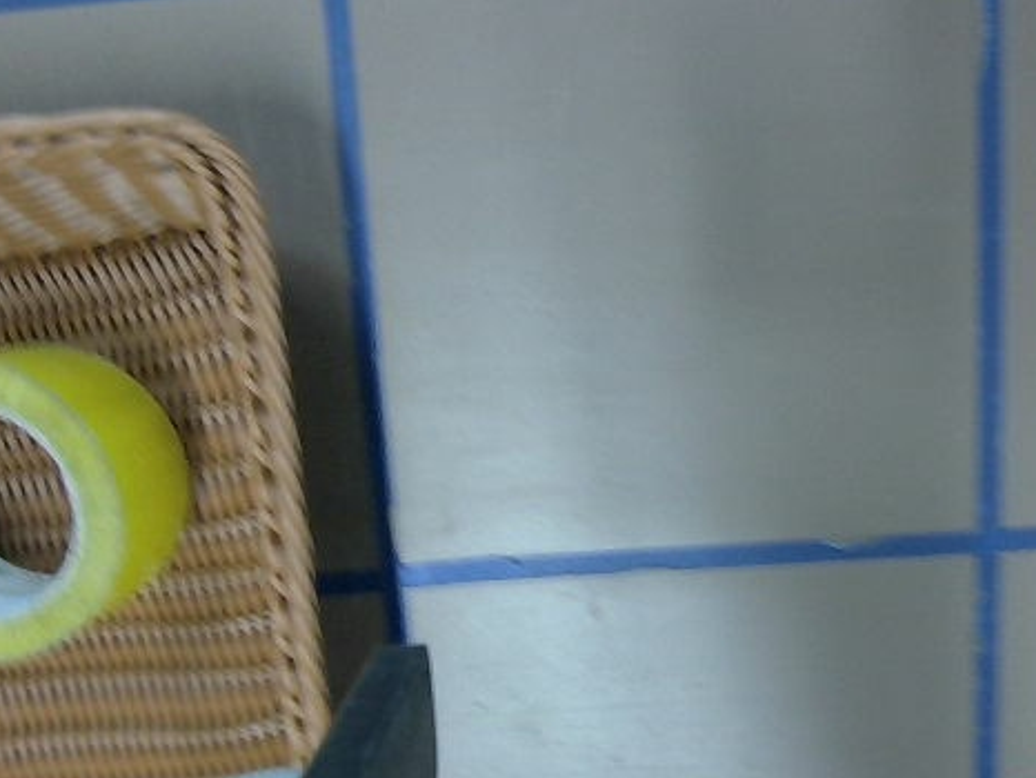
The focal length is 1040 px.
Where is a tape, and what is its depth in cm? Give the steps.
Pixel: (112, 445)
Endpoints: (64, 347), (64, 636)
Apparent span = 636 - 347 = 289 px
True span ~ 10.4 cm
Distance = focal length * true span / apparent span = 1040 * 10.4 / 289 = 37.4 cm
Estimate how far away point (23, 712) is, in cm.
42.7
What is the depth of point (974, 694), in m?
0.423
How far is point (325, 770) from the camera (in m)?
0.113
